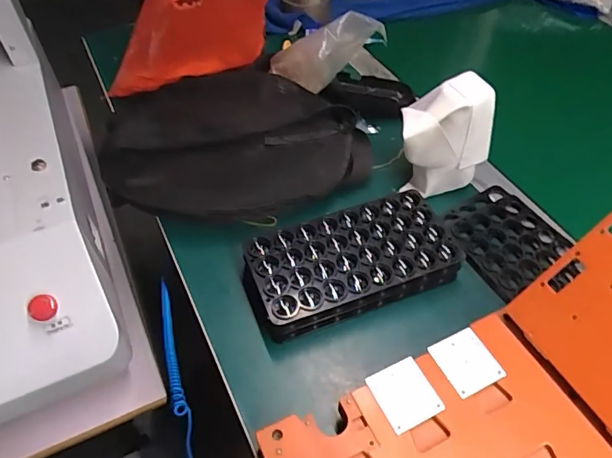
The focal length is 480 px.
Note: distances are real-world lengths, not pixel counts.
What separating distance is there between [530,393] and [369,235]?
19.1 cm

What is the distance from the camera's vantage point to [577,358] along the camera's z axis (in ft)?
1.22

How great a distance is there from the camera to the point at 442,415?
37.0cm

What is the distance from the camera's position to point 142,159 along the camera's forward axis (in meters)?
0.55

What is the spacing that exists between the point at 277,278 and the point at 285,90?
0.886 feet

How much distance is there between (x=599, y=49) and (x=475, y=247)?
23.42 inches

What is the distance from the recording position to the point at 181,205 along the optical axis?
20.30 inches

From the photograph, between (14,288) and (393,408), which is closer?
(393,408)

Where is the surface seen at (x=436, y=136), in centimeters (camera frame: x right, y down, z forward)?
(13.3, -9.5, 49.3)

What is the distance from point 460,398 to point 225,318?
221mm

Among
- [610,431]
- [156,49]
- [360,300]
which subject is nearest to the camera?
[610,431]

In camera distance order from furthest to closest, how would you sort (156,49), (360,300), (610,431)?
(156,49) > (360,300) > (610,431)

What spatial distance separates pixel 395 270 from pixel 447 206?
0.14 meters

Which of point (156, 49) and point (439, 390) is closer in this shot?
point (439, 390)

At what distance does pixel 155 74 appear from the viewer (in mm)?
584

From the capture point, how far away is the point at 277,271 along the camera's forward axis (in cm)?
45.1

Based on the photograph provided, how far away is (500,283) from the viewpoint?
19.00 inches

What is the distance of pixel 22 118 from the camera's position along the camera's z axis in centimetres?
73.3

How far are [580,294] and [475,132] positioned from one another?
0.20 m

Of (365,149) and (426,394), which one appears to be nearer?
(426,394)

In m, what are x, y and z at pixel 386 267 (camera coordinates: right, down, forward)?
(0.076, 0.036, 0.456)

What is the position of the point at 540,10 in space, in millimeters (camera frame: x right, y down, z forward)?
(410, -381, 846)

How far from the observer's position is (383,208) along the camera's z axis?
499 mm
